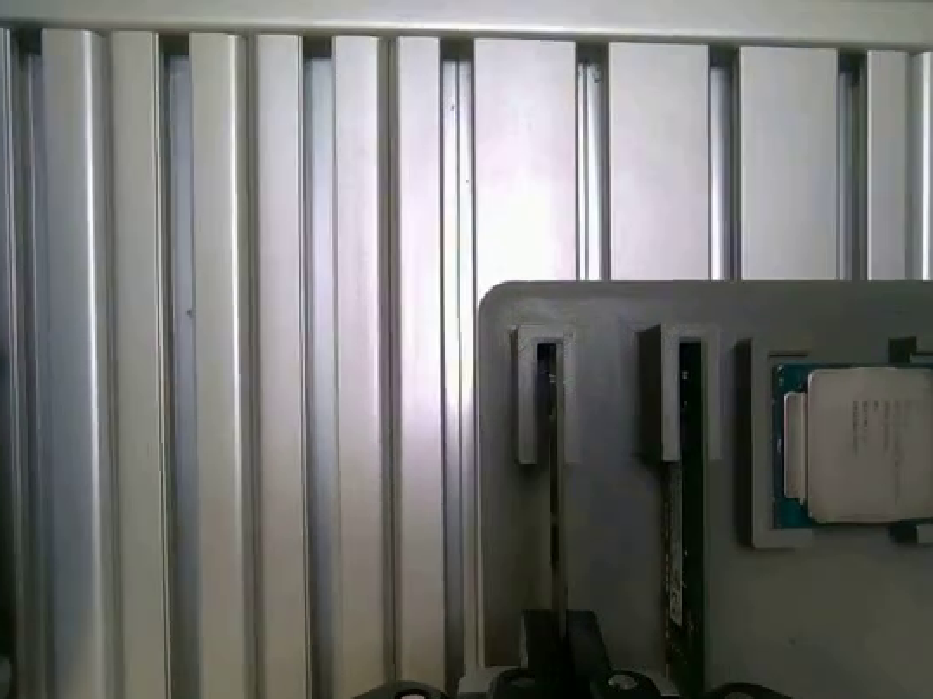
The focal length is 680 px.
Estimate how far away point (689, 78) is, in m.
0.20
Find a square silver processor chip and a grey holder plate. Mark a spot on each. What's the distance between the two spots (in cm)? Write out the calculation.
Square silver processor chip: pixel (875, 416), depth ≈ 17.9 cm
Grey holder plate: pixel (897, 635), depth ≈ 19.3 cm
Offset across the image ≈ 6.5 cm
Depth offset = 19.3 − 17.9 = 1.4 cm
Distance = √(offset across the image² + depth offset²) = √(6.5² + 1.4²) = 6.6 cm
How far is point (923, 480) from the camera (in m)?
0.18
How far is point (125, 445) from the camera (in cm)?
19.1
